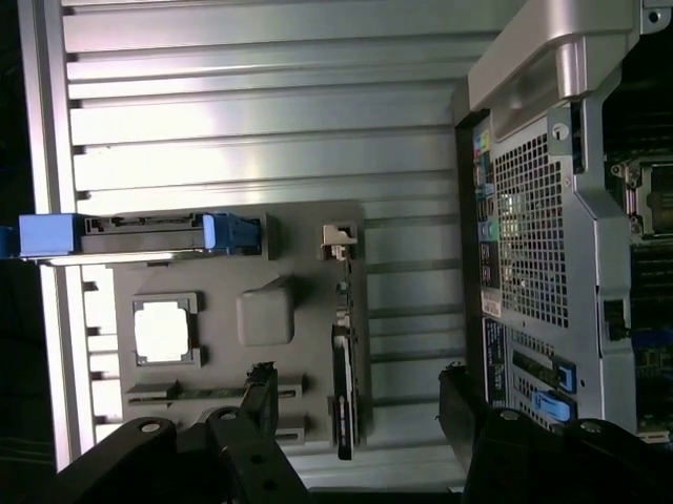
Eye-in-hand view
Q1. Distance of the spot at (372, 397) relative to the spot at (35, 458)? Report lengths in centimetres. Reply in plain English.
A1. Going straight from the spot at (35, 458) to the spot at (372, 397) covers 136cm.

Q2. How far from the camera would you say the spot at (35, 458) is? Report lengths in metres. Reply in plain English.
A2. Measured from the camera, the spot at (35, 458) is 1.23m away.

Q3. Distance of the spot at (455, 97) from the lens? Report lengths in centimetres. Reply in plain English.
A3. From the viewpoint of this photo, the spot at (455, 97) is 34cm away.

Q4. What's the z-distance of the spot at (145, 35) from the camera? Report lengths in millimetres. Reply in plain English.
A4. From the viewpoint of this photo, the spot at (145, 35) is 357mm away.

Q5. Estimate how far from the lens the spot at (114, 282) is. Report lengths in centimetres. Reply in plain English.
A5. The distance from the camera to the spot at (114, 282) is 36cm.

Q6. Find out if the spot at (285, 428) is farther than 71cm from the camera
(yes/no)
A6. no

